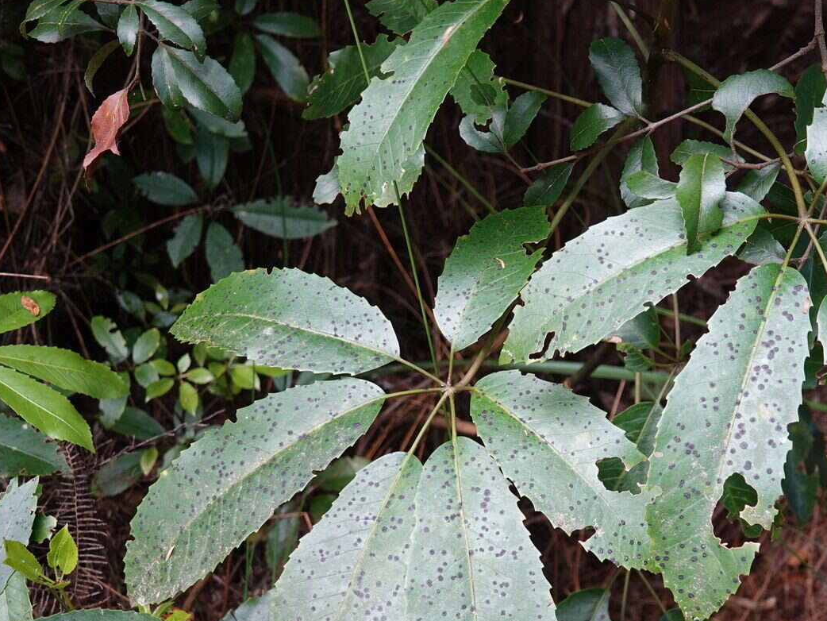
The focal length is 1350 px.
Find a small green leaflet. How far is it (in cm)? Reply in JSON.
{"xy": [728, 435], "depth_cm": 51.2}
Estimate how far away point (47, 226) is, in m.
0.845
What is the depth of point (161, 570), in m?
0.556
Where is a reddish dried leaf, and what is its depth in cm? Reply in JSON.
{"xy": [107, 125], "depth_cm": 65.1}
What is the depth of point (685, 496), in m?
0.514
